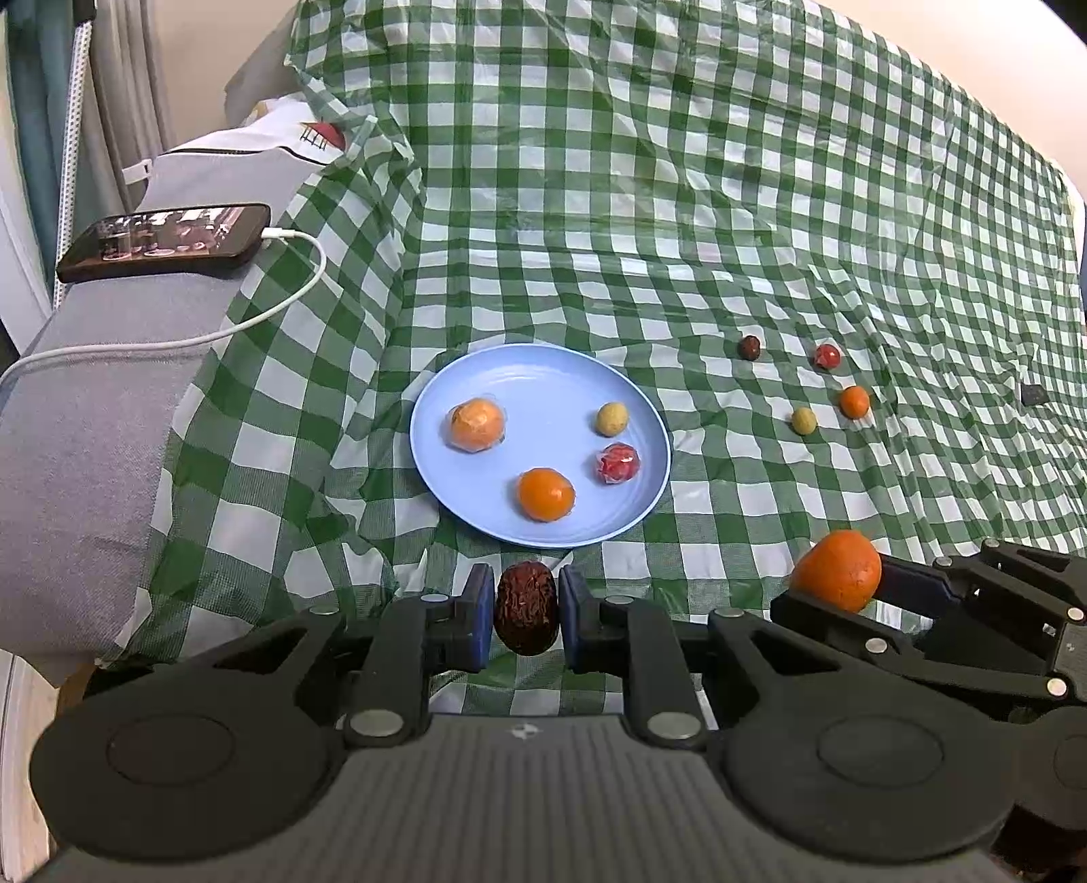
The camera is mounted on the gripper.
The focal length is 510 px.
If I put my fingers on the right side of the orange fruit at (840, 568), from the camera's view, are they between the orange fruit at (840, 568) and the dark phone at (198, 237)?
no
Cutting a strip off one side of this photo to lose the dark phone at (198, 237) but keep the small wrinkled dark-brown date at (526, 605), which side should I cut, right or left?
left
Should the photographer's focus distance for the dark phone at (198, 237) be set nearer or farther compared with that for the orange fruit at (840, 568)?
farther
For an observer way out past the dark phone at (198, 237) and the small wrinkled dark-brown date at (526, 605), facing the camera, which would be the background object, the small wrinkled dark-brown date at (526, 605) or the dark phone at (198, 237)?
the small wrinkled dark-brown date
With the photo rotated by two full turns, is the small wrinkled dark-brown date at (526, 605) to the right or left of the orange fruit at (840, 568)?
left
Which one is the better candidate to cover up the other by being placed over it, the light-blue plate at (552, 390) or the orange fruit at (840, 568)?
the light-blue plate
